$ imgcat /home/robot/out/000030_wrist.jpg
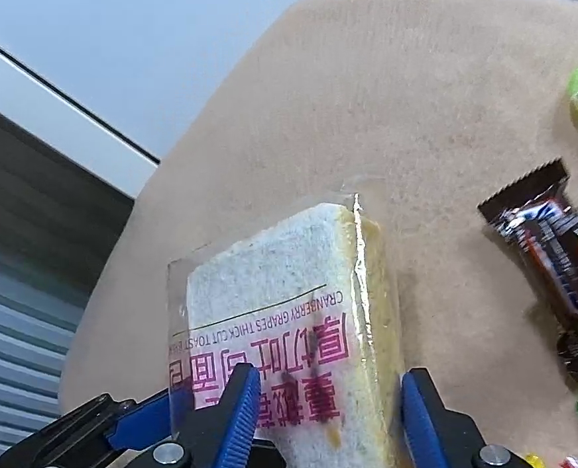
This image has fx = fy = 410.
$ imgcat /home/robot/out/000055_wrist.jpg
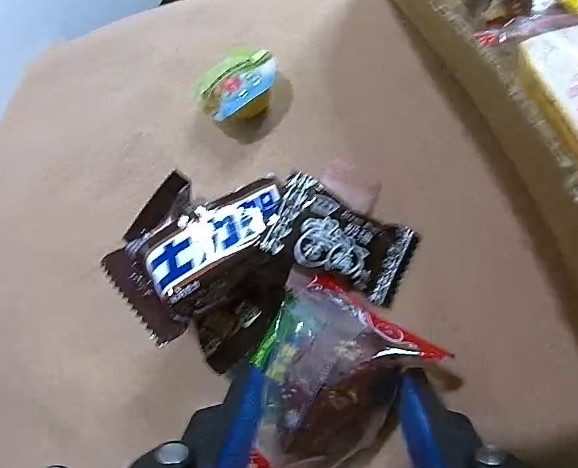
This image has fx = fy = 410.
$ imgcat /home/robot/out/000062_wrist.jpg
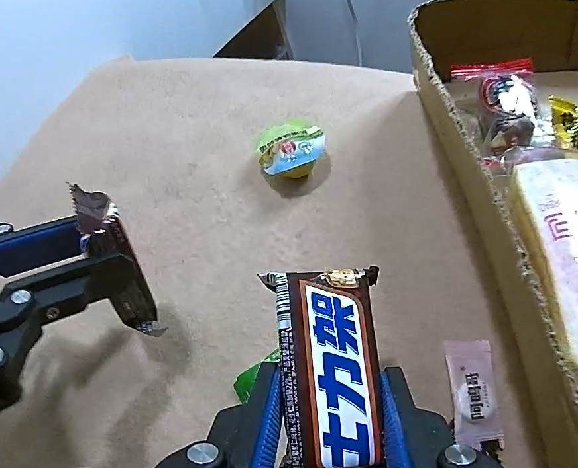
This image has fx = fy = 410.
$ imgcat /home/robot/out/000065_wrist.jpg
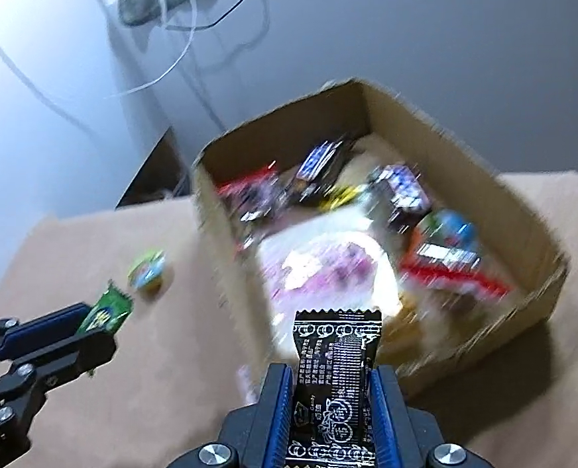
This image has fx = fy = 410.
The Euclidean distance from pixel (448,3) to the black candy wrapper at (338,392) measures 62.3 centimeters.
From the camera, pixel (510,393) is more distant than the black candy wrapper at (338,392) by 7.7 centimeters.
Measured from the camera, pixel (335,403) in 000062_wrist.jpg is 10.1 centimeters away.
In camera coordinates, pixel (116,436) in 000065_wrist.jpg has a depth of 25.8 centimeters.
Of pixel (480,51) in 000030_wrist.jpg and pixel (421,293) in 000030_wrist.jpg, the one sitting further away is pixel (480,51) in 000030_wrist.jpg.
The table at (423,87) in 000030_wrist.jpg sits 21.8 centimeters from the camera.
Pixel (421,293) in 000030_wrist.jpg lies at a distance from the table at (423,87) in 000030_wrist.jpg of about 12.4 centimeters.
